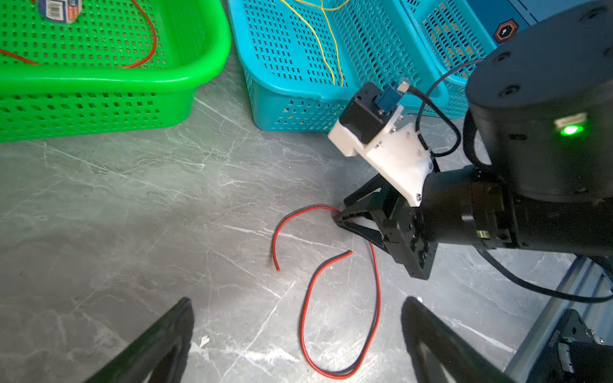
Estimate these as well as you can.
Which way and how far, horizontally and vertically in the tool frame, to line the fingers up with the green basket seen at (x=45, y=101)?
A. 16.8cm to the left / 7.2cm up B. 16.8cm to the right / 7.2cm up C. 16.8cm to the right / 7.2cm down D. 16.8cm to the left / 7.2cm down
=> A
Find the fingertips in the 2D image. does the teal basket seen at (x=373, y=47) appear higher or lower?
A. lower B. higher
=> B
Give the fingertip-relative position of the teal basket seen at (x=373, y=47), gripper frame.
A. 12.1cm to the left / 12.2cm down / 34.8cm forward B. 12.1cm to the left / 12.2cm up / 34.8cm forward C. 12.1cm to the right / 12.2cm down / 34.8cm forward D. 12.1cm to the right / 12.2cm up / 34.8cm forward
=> D
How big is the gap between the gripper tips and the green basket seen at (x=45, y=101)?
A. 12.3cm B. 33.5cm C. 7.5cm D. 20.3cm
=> D
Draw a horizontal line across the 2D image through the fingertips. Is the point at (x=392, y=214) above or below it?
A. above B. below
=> A
